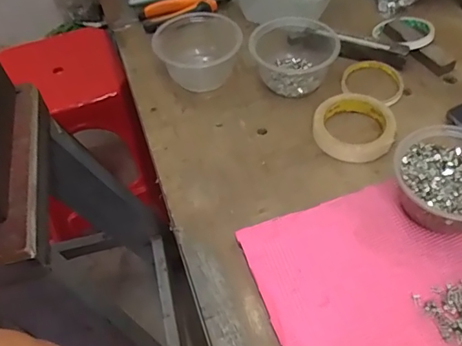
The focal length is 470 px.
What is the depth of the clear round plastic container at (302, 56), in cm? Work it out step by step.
Opposite edges: (248, 48), (340, 48)
Real size ~ 12.7 cm
Size in the image = 340 - 248 = 92 px
Depth = focal length * real size / size in the image = 470 * 12.7 / 92 = 64.9 cm
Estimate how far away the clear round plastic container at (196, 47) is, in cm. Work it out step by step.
Opposite edges: (151, 41), (242, 41)
Real size ~ 12.5 cm
Size in the image = 242 - 151 = 91 px
Depth = focal length * real size / size in the image = 470 * 12.5 / 91 = 64.6 cm
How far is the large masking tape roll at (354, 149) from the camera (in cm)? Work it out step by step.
Opposite edges: (312, 128), (396, 128)
Real size ~ 10.4 cm
Size in the image = 396 - 312 = 84 px
Depth = focal length * real size / size in the image = 470 * 10.4 / 84 = 58.2 cm
